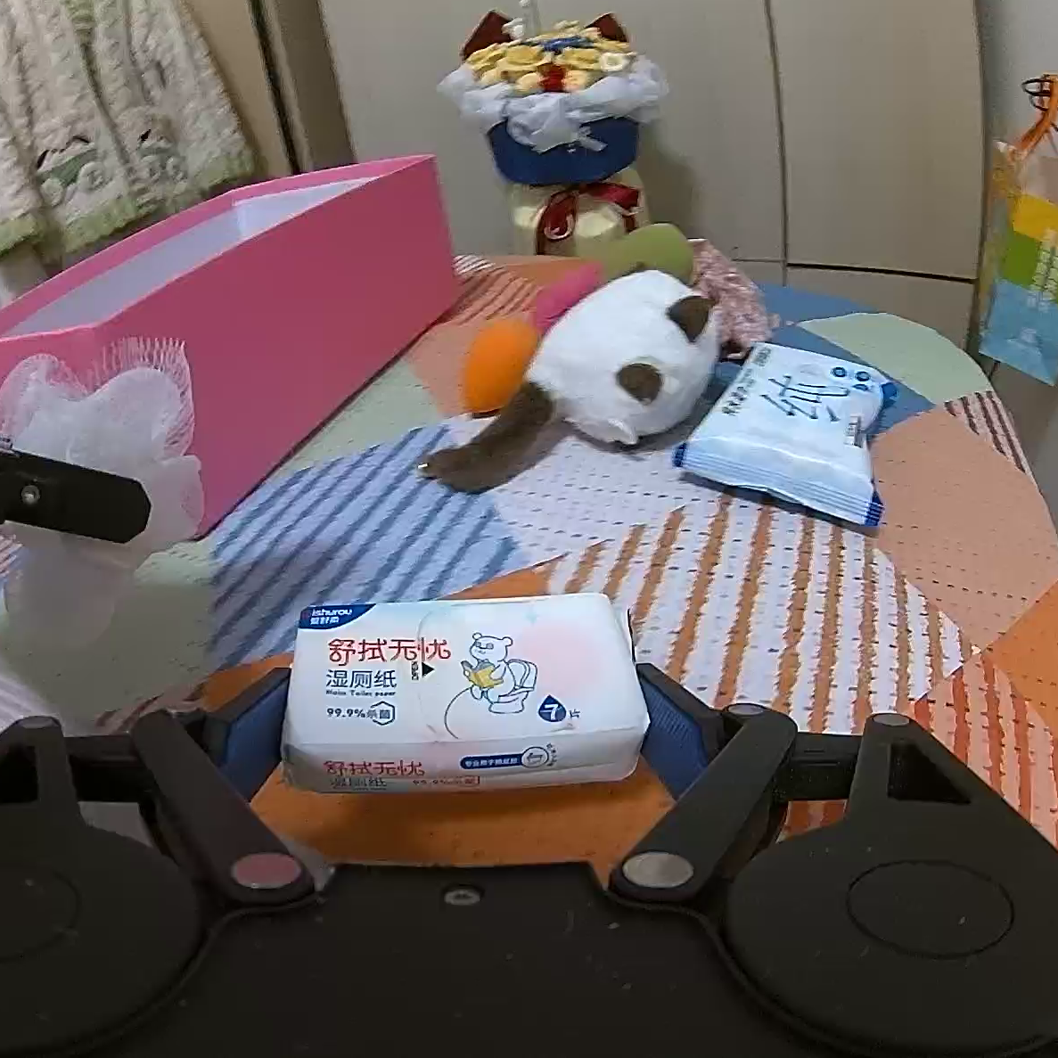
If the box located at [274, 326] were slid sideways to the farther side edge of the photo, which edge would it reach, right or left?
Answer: right
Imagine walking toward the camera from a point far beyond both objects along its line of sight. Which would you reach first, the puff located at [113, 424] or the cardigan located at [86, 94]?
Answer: the cardigan
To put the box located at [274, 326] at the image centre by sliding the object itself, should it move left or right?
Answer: right
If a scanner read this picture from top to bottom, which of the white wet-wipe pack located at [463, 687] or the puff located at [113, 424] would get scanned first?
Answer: the puff
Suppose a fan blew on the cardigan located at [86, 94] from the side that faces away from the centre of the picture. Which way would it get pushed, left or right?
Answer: right
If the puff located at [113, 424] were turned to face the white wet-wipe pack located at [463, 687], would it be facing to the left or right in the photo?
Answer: right
